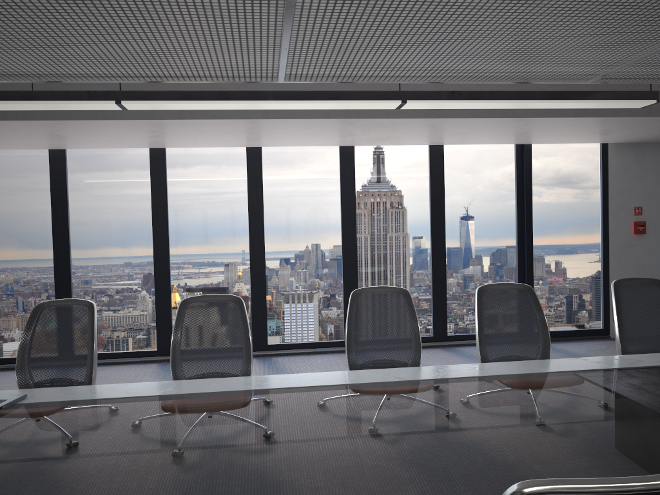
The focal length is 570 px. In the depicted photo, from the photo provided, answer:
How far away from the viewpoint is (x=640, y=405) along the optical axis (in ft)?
8.24

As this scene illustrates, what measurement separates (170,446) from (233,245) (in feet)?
16.2

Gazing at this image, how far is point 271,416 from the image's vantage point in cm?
250

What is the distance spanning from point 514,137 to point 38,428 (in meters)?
5.72

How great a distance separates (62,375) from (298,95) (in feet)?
7.81

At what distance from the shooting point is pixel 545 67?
9.14 ft

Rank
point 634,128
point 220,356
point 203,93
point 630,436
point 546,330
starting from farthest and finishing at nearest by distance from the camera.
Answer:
point 634,128 > point 203,93 > point 546,330 > point 220,356 > point 630,436

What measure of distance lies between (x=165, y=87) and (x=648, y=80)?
3703 mm

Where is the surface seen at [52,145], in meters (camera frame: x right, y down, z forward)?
(-3.03, -1.11, 6.24)

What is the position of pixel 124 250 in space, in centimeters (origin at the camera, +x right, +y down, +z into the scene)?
(-247, 3, 687)

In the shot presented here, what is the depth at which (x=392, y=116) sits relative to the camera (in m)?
5.21

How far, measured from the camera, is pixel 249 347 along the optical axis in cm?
345

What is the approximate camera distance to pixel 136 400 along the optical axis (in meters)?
2.79

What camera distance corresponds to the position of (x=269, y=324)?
23.3 feet

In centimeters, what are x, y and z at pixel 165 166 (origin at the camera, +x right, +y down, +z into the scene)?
(-197, -97, 688)

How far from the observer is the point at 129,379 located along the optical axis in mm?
6108

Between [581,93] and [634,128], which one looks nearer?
[581,93]

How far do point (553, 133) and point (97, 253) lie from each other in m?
5.45

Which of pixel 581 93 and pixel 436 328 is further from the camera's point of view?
pixel 436 328

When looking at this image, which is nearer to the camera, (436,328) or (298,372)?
(298,372)

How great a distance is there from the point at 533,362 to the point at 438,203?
4158 mm

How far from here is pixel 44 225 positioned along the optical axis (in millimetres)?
6753

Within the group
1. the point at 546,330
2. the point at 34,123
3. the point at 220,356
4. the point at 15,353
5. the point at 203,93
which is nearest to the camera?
the point at 220,356
